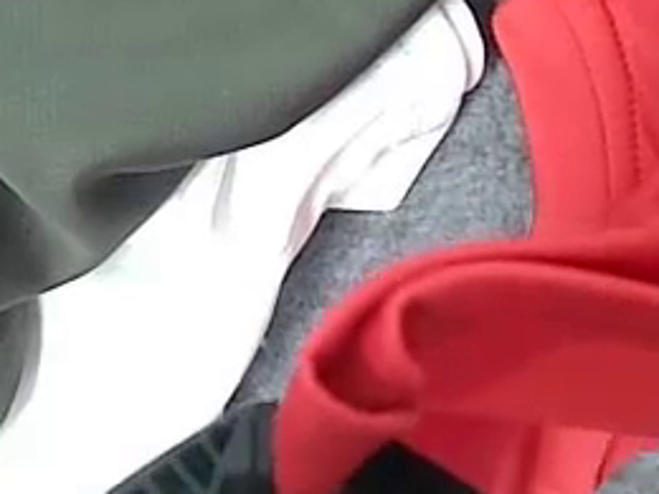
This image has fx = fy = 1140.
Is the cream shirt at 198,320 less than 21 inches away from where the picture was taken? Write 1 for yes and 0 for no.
1
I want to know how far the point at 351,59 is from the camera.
9 inches
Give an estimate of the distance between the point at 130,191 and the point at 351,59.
2 inches
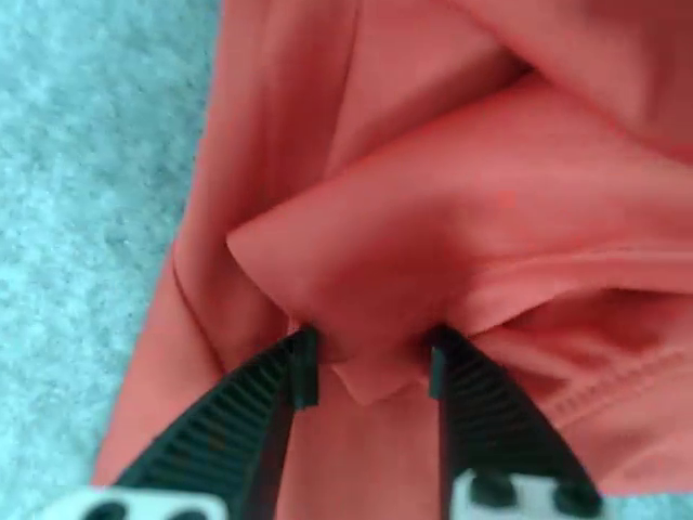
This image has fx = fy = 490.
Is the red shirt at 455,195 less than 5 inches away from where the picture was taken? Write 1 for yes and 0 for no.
1
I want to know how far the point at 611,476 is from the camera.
5 inches
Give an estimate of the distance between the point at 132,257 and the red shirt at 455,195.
4 inches
